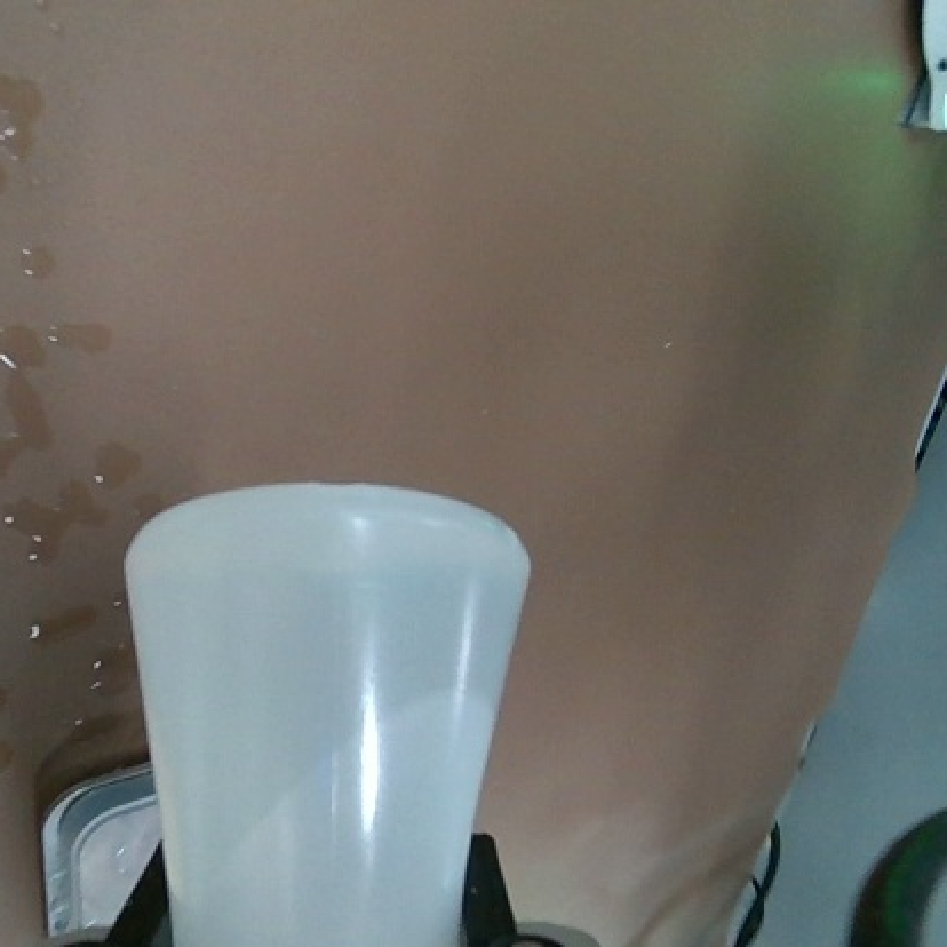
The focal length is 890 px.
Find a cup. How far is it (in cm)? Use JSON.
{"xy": [325, 627], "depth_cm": 11.6}
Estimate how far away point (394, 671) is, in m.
0.119
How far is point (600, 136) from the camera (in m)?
0.421
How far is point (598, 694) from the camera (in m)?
0.637
